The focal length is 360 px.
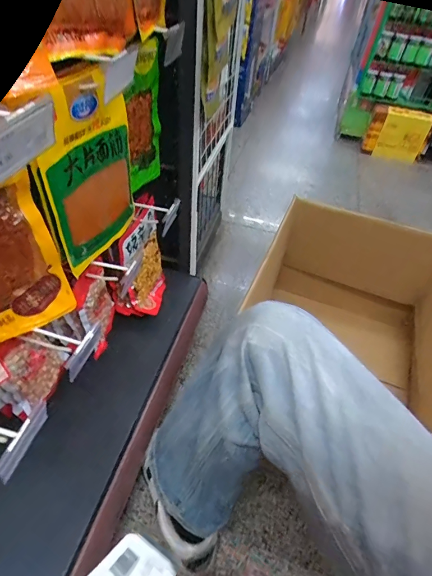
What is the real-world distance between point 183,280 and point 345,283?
461 mm

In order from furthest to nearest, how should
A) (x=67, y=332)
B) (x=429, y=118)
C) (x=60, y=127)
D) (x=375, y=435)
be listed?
(x=429, y=118) → (x=67, y=332) → (x=60, y=127) → (x=375, y=435)

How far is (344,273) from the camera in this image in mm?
1019

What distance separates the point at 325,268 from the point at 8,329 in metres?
0.81

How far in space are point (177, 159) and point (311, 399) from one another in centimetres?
61.1

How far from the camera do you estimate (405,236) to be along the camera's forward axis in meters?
0.88

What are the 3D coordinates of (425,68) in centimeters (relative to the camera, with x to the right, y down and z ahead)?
(74.1, -77.7, 128.3)

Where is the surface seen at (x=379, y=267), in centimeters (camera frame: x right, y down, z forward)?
(43.8, -5.5, 97.2)

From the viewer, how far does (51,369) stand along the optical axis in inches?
25.02

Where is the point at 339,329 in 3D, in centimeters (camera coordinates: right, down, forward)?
(39.2, 13.2, 114.9)

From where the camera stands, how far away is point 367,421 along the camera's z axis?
0.38 meters

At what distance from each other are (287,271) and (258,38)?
65.77 inches

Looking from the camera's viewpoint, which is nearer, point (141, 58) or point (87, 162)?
point (87, 162)

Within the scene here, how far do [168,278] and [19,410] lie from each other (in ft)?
1.72

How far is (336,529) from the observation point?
36.7 centimetres

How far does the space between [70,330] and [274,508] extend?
54.6cm

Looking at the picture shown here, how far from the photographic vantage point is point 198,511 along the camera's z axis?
580mm

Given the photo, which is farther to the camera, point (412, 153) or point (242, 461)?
point (412, 153)

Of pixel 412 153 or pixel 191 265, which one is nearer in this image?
pixel 191 265

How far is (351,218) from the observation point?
89.7 cm

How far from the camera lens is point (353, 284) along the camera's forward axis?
1.03m

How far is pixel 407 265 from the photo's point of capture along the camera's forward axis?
3.059 feet

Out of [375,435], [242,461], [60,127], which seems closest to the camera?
[375,435]
